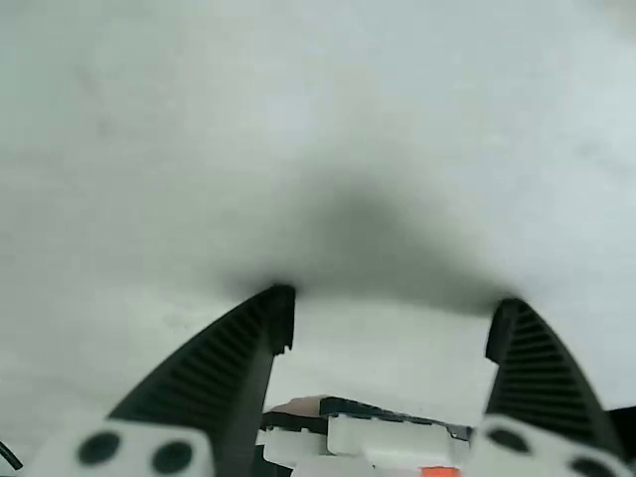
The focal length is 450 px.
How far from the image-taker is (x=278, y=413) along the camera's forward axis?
24.0cm

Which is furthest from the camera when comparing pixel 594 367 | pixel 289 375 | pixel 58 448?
pixel 289 375

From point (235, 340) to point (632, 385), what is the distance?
142 mm

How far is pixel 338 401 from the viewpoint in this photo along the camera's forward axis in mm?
211

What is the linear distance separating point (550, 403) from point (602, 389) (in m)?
0.101

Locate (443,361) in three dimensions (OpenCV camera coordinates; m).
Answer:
(0.044, 0.044, 0.153)

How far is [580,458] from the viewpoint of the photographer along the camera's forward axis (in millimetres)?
71

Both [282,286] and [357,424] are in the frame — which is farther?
[357,424]

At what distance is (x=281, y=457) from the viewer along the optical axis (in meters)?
0.244

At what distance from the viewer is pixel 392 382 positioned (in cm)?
17.6

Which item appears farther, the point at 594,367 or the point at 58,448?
the point at 594,367

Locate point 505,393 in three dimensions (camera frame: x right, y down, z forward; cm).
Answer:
(3.7, 3.1, 8.8)

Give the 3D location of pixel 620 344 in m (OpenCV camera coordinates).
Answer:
(0.090, 0.033, 0.131)

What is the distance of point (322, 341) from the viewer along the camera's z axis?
15.0 cm

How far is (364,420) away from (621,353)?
120 millimetres

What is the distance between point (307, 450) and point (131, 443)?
19.1cm

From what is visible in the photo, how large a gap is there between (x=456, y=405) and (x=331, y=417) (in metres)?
0.065

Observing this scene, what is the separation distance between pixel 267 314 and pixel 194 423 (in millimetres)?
33

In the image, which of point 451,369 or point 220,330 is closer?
point 220,330

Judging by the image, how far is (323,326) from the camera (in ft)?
0.460

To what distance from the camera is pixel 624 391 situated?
160mm

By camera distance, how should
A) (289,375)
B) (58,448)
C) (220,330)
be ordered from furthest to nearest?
(289,375)
(220,330)
(58,448)

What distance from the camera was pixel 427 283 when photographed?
0.113 meters
